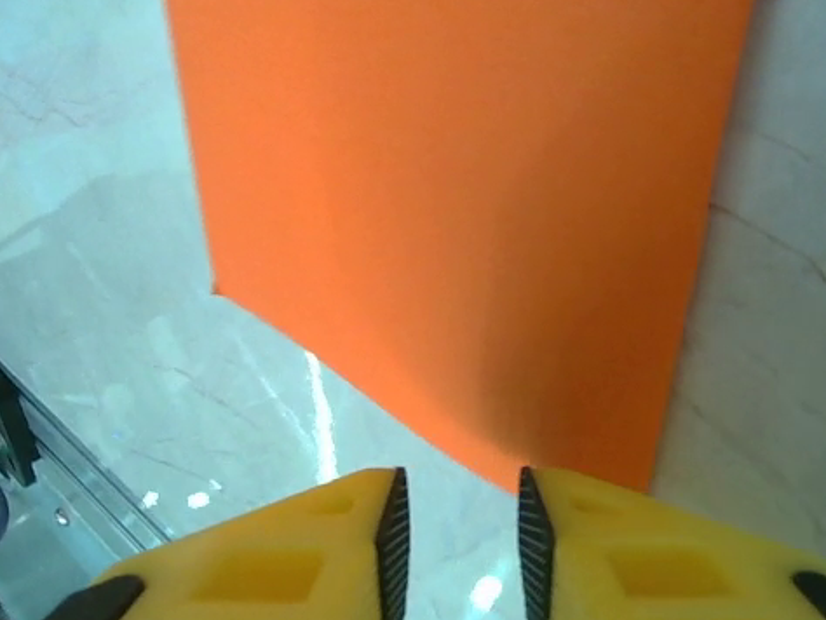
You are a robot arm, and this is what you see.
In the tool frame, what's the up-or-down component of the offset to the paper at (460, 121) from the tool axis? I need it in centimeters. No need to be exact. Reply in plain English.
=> 5 centimetres up relative to the gripper axis.
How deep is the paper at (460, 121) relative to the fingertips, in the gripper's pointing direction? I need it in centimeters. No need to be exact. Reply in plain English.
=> The paper at (460, 121): 2 centimetres.
